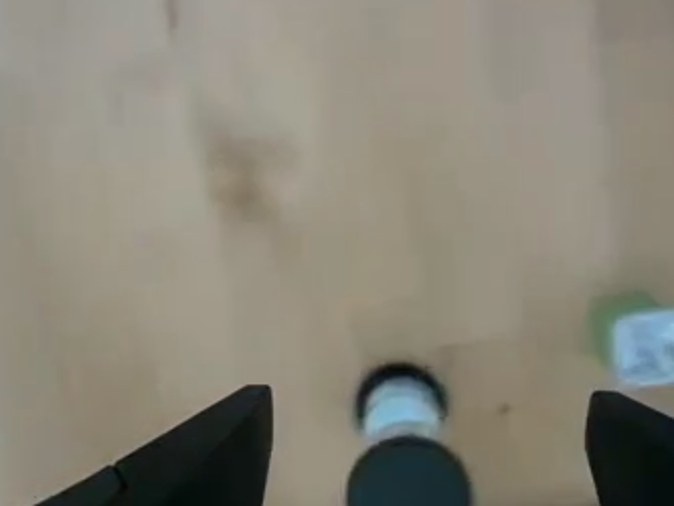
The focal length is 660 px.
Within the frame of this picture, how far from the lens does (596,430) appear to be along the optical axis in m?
0.098

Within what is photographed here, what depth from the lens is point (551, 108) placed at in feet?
0.996

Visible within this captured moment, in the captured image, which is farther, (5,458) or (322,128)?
(5,458)

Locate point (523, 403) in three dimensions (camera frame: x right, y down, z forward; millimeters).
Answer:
(94, 76, 321)

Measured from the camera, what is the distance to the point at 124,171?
31.7 centimetres

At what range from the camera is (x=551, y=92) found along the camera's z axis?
0.303 m

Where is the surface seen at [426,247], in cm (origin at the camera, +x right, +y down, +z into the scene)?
(4.3, -0.2, 31.4)

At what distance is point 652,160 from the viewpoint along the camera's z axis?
0.304 m

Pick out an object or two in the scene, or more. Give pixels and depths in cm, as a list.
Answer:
- short dark-capped cylinder (403, 462): 22.8 cm

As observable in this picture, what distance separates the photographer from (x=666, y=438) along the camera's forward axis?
0.081m

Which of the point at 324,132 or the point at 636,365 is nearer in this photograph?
the point at 636,365

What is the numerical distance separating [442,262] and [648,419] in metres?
0.228

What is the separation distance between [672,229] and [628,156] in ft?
0.137

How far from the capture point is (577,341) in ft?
1.037

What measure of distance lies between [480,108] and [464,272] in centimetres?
7.7

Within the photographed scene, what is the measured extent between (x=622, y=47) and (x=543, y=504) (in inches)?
8.95

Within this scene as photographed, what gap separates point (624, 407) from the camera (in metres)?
0.093

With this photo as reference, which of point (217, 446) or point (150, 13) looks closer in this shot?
point (217, 446)
